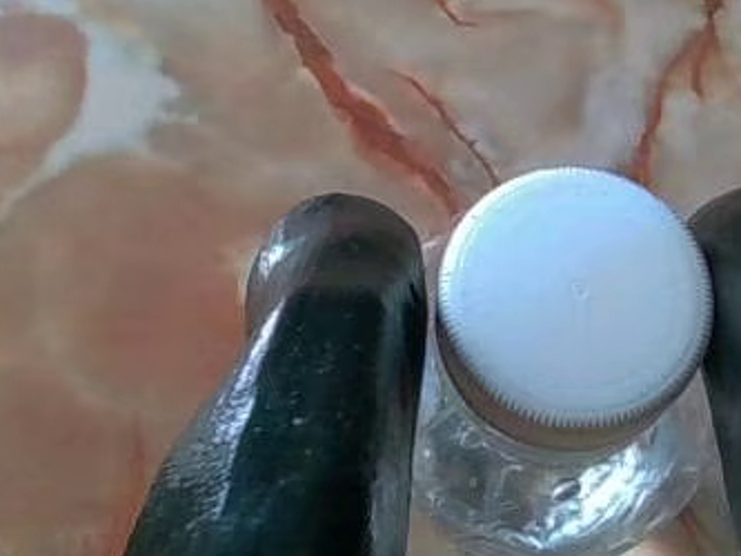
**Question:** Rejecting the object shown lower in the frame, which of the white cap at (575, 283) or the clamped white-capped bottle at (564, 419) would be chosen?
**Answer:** the white cap

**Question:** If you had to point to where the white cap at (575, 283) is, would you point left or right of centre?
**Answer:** right

